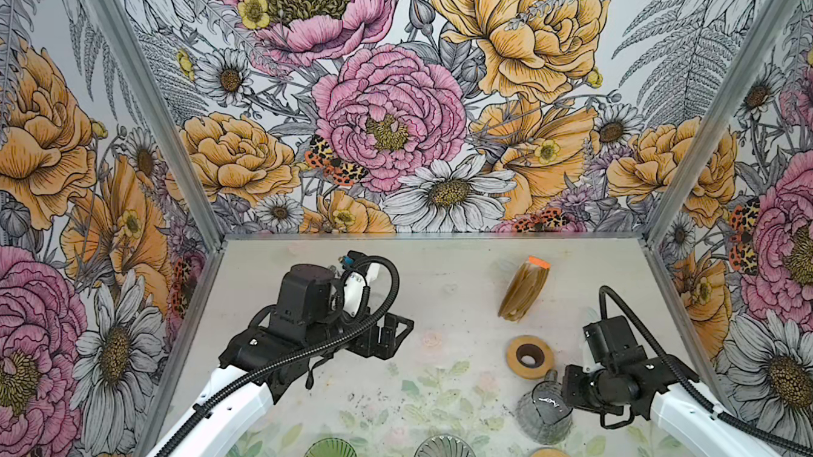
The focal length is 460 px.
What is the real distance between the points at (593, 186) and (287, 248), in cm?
81.7
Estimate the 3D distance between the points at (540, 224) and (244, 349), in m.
0.95
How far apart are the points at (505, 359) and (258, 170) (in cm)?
74.4
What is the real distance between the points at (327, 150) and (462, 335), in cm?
54.0
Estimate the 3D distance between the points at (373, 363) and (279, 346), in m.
0.48
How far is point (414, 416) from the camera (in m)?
0.92
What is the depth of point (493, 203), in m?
1.22
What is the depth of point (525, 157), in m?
1.10
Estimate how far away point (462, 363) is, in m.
1.00
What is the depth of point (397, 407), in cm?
93.2
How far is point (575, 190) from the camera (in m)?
1.19
